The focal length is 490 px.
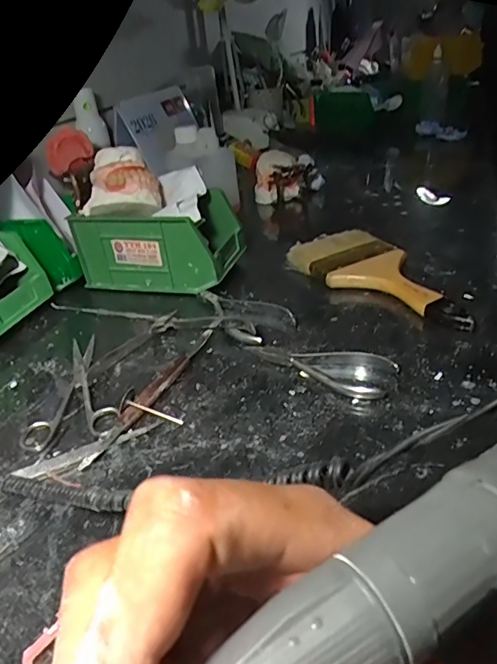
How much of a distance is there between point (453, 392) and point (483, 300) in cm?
14.5

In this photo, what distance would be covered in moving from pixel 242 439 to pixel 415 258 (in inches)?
12.75

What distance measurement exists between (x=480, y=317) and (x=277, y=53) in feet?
3.467

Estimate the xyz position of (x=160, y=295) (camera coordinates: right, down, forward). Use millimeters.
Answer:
(-98, -41, 547)

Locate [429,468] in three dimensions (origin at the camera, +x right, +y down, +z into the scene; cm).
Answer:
(11.0, 8.3, 29.9)

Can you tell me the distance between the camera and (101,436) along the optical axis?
0.350m

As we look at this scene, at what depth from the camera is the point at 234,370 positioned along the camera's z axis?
0.404 meters

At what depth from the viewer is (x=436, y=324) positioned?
0.425m

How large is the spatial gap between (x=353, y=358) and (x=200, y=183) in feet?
0.896

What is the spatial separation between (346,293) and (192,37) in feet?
2.933

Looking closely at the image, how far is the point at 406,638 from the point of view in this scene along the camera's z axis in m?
0.099

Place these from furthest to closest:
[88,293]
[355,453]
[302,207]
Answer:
[302,207], [88,293], [355,453]

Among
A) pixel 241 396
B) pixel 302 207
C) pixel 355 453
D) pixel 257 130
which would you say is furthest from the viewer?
pixel 257 130

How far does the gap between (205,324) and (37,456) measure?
188 millimetres

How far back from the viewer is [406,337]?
42.0cm

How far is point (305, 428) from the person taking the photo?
1.113 ft

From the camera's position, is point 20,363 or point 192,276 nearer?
point 20,363

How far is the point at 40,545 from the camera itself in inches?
11.06

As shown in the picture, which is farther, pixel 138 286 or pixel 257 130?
pixel 257 130

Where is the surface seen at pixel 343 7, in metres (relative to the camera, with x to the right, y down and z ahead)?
(0.411, -1.405, 2.125)

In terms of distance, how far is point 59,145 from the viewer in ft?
2.147

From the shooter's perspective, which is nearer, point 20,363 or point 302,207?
point 20,363

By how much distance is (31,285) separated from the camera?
50.9 centimetres
